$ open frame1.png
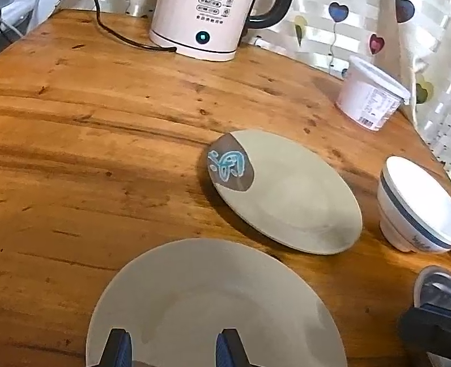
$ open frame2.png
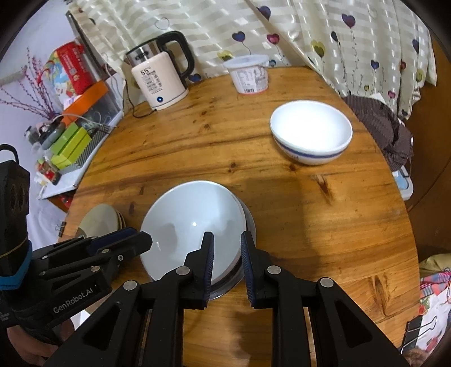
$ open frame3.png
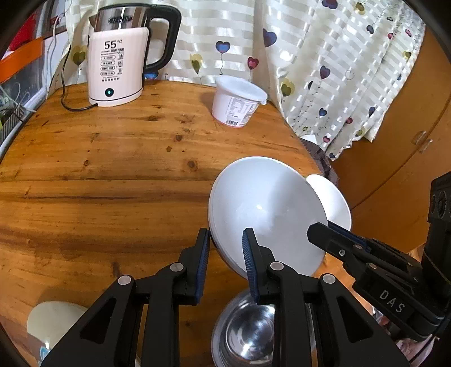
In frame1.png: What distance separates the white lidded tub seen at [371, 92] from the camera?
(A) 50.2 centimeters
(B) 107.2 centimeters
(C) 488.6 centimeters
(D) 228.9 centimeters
A
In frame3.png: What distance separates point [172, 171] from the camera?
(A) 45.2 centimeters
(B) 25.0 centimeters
B
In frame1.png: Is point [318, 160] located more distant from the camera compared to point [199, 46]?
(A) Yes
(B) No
B
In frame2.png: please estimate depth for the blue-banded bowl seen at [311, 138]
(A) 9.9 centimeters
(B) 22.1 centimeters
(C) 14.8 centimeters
B
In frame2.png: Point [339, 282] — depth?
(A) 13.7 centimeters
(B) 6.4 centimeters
A
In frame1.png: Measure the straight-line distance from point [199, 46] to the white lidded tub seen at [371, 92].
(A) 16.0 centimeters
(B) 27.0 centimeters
B
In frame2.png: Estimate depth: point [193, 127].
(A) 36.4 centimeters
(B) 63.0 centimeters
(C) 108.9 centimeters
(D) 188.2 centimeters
A
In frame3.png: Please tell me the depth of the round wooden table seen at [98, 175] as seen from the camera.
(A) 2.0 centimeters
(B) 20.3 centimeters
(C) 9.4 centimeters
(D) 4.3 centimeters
B
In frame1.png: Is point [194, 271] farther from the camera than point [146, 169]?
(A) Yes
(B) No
B
